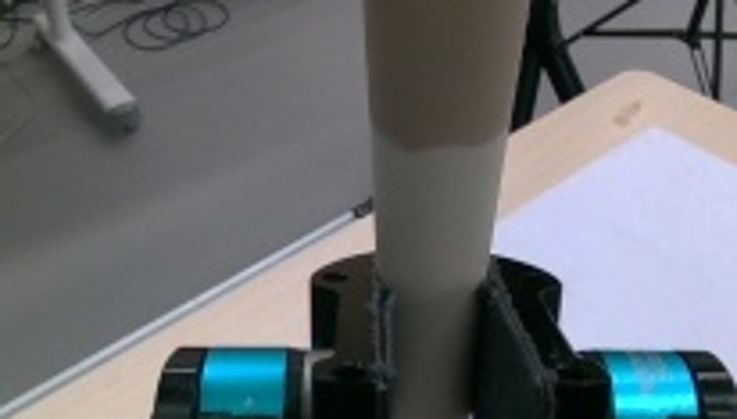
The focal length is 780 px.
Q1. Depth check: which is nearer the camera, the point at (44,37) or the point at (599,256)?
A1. point at (599,256)

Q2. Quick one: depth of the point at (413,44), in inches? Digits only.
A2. 3.3

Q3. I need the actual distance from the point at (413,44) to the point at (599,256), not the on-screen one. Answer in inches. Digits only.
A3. 17.0

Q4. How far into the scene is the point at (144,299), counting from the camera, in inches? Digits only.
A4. 52.5

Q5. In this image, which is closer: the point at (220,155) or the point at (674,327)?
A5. point at (674,327)

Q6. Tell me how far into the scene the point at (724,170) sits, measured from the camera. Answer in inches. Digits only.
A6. 22.1

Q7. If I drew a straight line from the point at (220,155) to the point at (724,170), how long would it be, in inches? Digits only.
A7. 48.0

